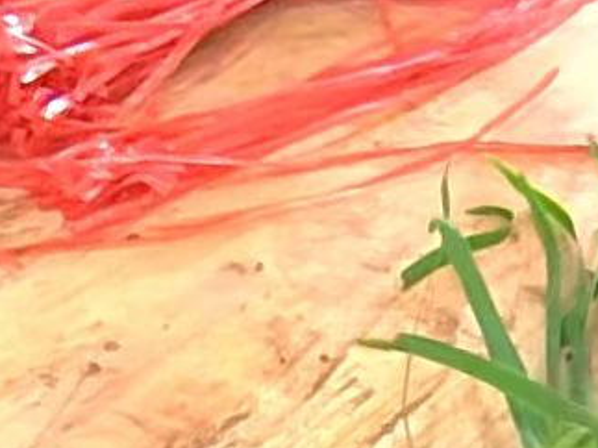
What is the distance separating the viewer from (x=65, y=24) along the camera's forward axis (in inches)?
17.80

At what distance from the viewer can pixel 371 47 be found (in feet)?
1.780

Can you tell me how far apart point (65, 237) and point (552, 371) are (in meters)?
0.195

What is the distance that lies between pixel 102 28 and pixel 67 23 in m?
0.018

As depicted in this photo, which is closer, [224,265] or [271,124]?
[224,265]

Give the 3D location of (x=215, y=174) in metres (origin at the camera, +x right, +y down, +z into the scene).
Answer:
(-0.036, -0.021, 0.446)

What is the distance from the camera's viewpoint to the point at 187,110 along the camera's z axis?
0.480 m

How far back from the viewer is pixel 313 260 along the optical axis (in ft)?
1.379

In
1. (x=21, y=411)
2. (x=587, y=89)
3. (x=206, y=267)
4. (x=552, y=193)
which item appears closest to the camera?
(x=21, y=411)

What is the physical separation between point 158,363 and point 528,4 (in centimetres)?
31.2

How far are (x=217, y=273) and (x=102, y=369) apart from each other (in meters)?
0.063

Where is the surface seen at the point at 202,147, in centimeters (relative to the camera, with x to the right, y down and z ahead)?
(-4.2, -3.3, 45.1)

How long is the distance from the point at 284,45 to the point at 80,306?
0.207 m

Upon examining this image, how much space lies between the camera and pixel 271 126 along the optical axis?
0.474 metres

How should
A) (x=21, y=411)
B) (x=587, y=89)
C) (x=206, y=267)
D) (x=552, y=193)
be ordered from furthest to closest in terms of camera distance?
(x=587, y=89) > (x=552, y=193) > (x=206, y=267) > (x=21, y=411)

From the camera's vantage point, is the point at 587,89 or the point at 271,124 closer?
the point at 271,124

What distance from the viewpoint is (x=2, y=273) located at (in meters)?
0.399

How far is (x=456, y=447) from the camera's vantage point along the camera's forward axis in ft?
1.178

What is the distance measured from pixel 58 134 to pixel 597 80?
0.889ft

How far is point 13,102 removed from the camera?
425 millimetres

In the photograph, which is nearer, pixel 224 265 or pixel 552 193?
pixel 224 265

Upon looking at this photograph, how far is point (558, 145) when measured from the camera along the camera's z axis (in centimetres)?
49.0

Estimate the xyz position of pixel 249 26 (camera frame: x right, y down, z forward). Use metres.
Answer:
(-0.026, -0.104, 0.544)
